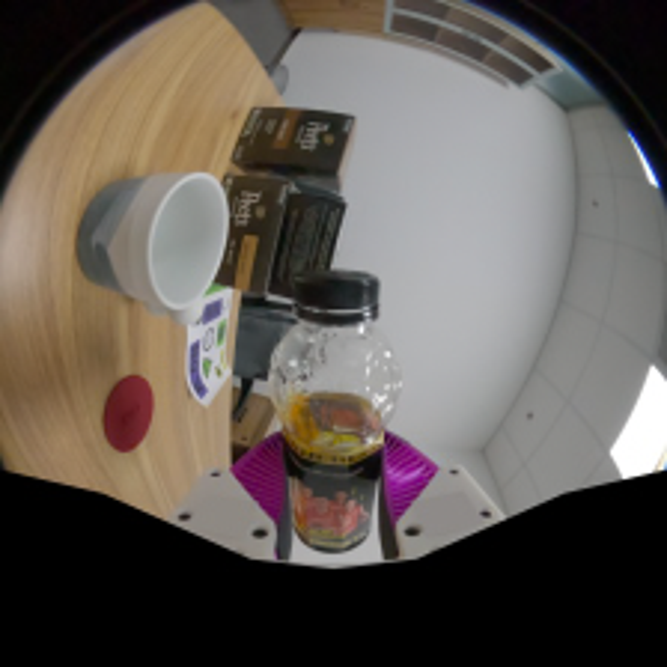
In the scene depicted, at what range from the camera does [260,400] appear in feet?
4.651

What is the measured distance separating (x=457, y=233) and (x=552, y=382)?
1.305 m

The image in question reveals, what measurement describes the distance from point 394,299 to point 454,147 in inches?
44.22

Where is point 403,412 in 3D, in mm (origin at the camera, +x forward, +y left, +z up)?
(1869, -519, -611)

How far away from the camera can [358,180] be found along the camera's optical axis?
1.356 metres

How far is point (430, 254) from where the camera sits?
1.478 meters

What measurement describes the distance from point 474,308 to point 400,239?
2.224 feet

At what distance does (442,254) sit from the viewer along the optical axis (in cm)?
147.0

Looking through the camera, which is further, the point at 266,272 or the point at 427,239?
the point at 427,239

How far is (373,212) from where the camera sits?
4.664 ft

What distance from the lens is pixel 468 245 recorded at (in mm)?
1429

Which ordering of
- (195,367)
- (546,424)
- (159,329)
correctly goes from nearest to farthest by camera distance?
(159,329), (195,367), (546,424)

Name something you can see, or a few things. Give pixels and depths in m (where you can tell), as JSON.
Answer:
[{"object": "white cup", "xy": [165, 230], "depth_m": 0.161}, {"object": "clear jar", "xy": [334, 403]}, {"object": "wooden table", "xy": [105, 120]}]

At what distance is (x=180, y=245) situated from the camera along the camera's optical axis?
0.168 m

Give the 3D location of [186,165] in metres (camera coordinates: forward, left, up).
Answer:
(0.190, 0.152, 0.171)

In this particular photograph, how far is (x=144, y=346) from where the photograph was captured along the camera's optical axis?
219 millimetres

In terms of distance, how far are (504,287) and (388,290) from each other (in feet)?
2.746

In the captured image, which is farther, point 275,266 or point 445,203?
point 445,203
